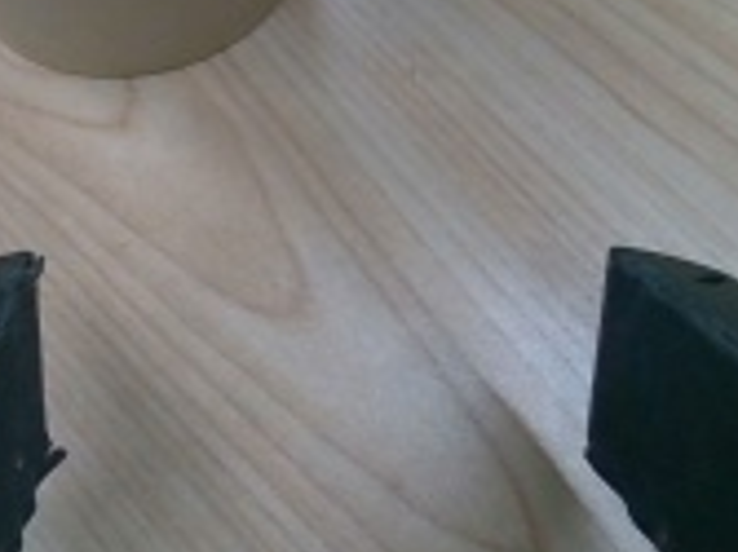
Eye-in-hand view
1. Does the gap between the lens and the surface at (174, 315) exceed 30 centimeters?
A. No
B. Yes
A. No
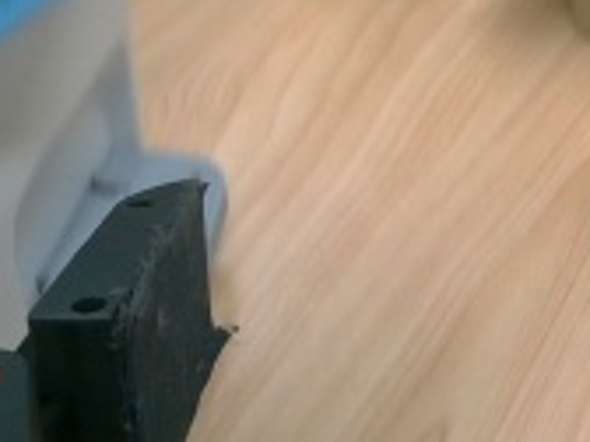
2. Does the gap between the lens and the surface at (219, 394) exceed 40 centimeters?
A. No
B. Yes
A. No
